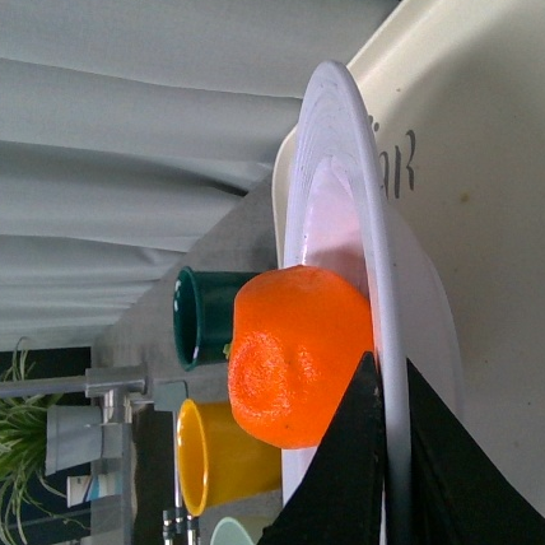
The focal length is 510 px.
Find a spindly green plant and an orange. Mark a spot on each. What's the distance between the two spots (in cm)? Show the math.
Spindly green plant: pixel (0, 448), depth: about 113.9 cm
Orange: pixel (303, 322), depth: about 15.5 cm
Gap in the image plane: about 84.9 cm
Depth gap = 113.9 - 15.5 = 98.4 cm
Straight-line distance = sqrt(gap in the image plane^2 + depth gap^2) = sqrt(84.9^2 + 98.4^2) = 130.0 cm
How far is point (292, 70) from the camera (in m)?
0.270
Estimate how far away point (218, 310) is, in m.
0.349
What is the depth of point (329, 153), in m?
0.173
